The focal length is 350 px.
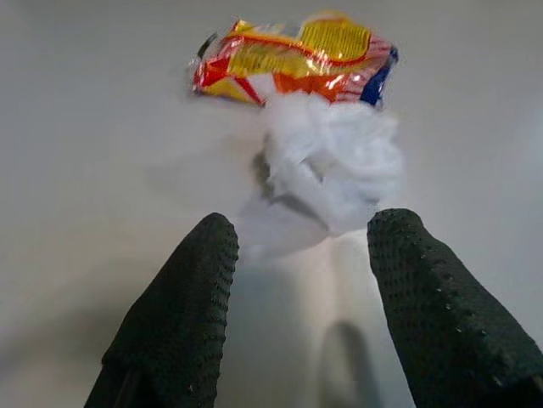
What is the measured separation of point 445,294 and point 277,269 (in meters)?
0.07

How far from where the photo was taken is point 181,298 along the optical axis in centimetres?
6.7

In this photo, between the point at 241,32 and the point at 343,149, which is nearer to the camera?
the point at 343,149

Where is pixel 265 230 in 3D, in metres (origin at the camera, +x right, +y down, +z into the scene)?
(-0.004, 0.011, 0.142)

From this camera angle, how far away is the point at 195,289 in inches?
2.75

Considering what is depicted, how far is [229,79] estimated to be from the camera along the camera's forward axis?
209 mm

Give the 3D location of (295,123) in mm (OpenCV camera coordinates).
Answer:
(9, -33, 142)

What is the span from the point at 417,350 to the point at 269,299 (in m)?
0.06

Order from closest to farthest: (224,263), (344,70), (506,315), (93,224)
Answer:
(506,315)
(224,263)
(93,224)
(344,70)

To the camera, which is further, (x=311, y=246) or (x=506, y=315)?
(x=311, y=246)

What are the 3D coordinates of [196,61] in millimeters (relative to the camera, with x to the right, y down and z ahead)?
(-52, -93, 227)

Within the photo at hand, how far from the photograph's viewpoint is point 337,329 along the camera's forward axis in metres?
0.12

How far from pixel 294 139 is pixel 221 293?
0.251 feet

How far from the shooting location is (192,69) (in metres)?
0.23

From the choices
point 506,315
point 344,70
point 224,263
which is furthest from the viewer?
point 344,70

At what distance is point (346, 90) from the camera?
0.660 feet

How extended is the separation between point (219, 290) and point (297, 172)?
70 millimetres

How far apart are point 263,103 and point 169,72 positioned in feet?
0.22

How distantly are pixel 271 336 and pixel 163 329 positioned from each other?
5.9 centimetres

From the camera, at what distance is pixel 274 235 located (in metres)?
0.14

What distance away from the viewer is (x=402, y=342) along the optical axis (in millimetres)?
78

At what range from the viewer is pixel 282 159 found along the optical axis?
13.8 cm

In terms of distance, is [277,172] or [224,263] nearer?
[224,263]
